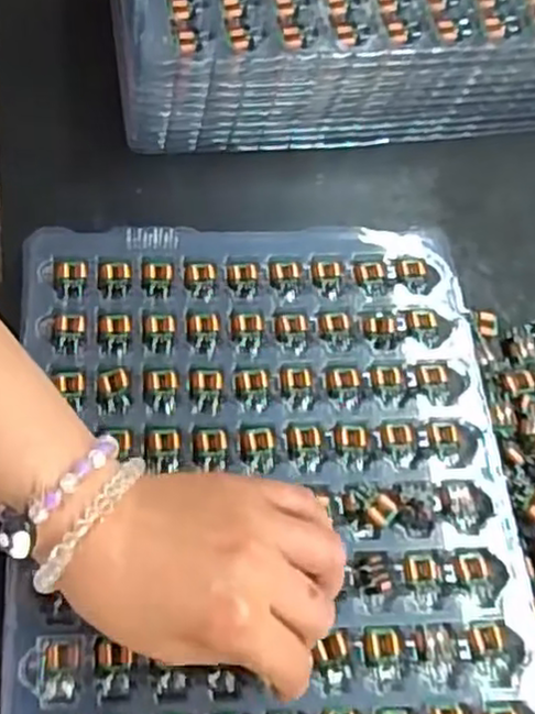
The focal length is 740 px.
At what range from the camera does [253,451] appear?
15.13 inches

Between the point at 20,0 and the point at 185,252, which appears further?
the point at 20,0

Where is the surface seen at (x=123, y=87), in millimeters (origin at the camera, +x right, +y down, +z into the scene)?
(-82, -154, 395)

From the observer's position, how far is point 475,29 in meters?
0.425

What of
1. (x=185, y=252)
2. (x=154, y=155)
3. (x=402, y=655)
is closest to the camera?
(x=402, y=655)

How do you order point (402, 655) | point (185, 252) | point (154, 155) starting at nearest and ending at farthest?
point (402, 655)
point (185, 252)
point (154, 155)

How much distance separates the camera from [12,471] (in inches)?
11.46

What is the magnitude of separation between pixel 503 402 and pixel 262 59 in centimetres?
22.3

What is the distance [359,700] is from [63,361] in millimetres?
203

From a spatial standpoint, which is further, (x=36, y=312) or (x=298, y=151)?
(x=298, y=151)

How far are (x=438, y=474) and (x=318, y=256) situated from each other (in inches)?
5.03

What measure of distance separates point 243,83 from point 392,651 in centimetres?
29.3

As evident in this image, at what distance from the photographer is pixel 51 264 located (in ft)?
1.269

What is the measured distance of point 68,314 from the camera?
1.259ft

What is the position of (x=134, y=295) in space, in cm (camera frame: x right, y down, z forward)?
(-7.3, -3.5, 39.2)

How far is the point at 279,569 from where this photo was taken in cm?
30.6

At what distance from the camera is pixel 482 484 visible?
0.393 m

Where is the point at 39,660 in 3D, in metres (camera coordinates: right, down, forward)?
(-0.102, 0.130, 0.336)

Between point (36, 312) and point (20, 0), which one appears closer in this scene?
point (36, 312)

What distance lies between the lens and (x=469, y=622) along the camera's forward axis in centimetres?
37.4

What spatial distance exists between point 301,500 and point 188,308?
4.82 inches

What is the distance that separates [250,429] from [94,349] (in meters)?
0.090

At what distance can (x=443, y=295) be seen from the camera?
424 mm
